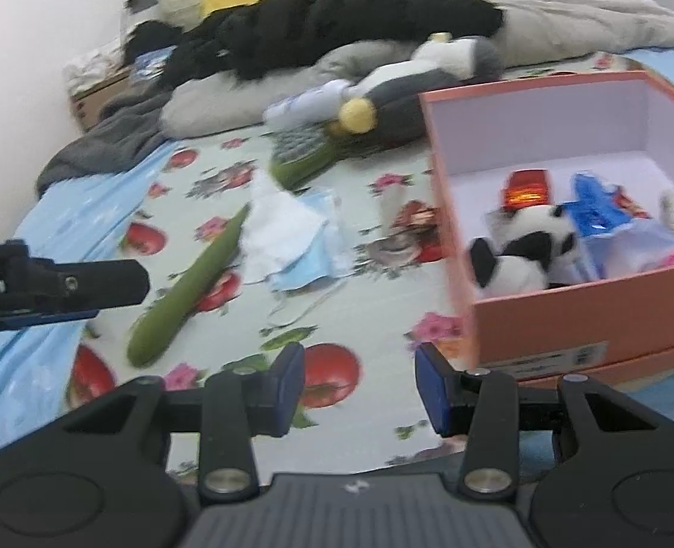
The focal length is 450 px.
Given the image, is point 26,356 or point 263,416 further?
point 26,356

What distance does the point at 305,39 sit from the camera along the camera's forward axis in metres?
0.818

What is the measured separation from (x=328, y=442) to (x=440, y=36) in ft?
2.053

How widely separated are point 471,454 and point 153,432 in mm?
56

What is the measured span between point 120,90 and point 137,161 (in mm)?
1126

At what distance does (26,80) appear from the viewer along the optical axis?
1.383 meters

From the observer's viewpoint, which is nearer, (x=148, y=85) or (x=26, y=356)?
(x=26, y=356)

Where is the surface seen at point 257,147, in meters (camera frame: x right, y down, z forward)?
(-0.142, -0.222, 0.756)

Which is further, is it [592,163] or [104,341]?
[592,163]

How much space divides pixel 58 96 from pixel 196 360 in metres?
1.812

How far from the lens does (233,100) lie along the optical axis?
0.849 metres

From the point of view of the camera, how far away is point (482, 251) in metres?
0.356

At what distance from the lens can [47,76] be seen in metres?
1.505

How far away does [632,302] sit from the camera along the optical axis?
0.763ft

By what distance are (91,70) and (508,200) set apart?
1.945 m

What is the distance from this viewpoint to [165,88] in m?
1.096

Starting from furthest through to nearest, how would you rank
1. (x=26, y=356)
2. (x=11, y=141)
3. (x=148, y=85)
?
(x=11, y=141)
(x=148, y=85)
(x=26, y=356)

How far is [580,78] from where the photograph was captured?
1.468 ft

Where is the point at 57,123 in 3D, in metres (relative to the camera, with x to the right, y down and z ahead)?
(-1.239, -0.637, 1.597)

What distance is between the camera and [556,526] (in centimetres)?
4.5

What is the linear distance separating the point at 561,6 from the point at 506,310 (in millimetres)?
982

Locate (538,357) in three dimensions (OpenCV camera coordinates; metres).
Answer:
(0.132, 0.057, 0.270)

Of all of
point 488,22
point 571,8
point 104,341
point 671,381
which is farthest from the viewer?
point 571,8
